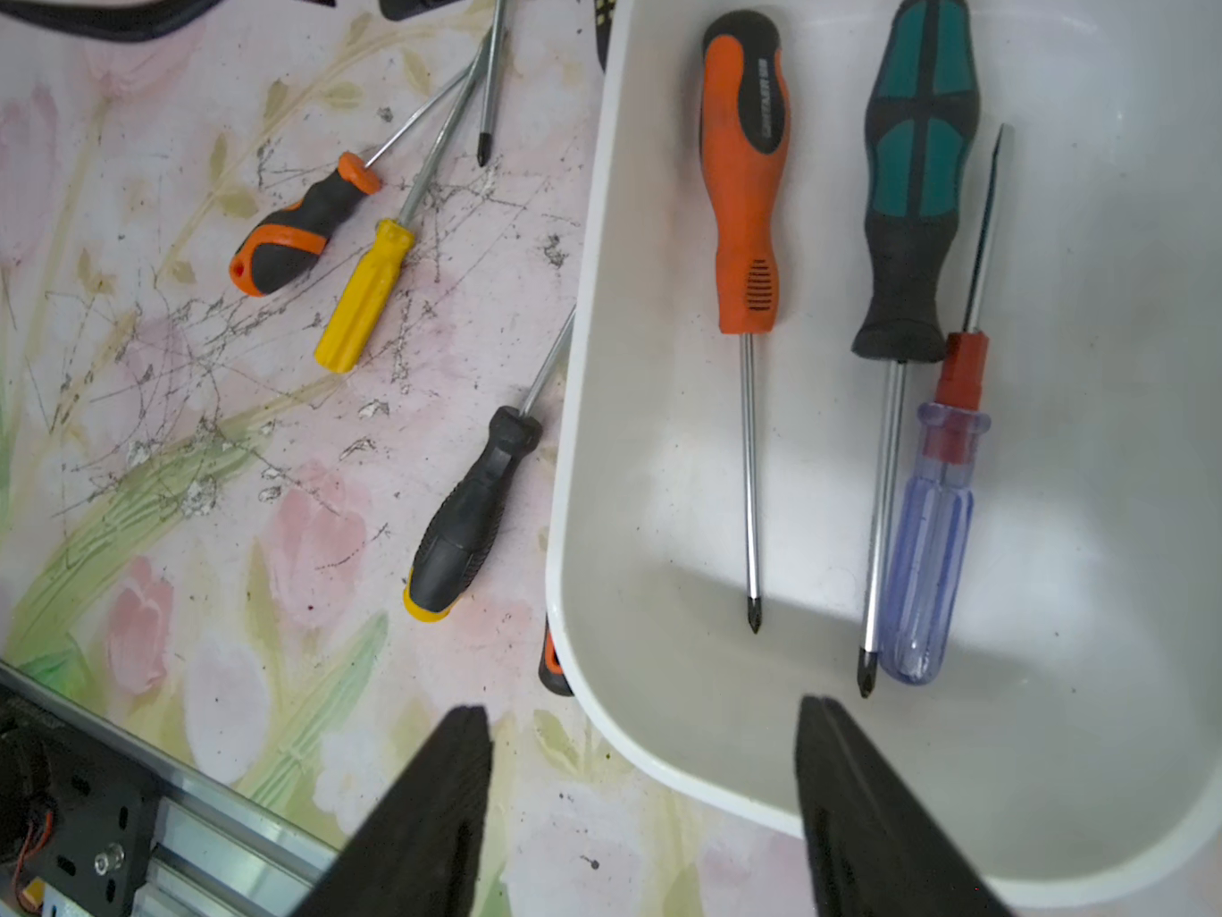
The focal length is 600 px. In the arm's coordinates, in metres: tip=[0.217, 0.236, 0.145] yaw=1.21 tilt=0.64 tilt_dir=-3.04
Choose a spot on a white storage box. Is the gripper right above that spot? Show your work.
White storage box: at (1162, 426)
Going straight down, the gripper lands at: (749, 579)
Offset right in the image ≈ 0.115 m
Offset up in the image ≈ 0.050 m
Image right, in the arm's axes = (cos(yaw), sin(yaw)) = (cos(1.21), sin(1.21)) = (0.353, 0.936)
Image up, in the arm's axes = (-sin(yaw), cos(yaw)) = (-0.936, 0.353)
Move = offset right · image right + offset up · image up = 0.115 · (0.353, 0.936) + 0.050 · (-0.936, 0.353) = (-0.006, 0.125) m
Target = tip + move = (0.217, 0.236) + (-0.006, 0.125) = (0.211, 0.361) m
Distance to move = √((-0.006)² + 0.125²) = 0.125 m
Lined up (within 0.02 m)? 0.125 ≥ 0.02, so no
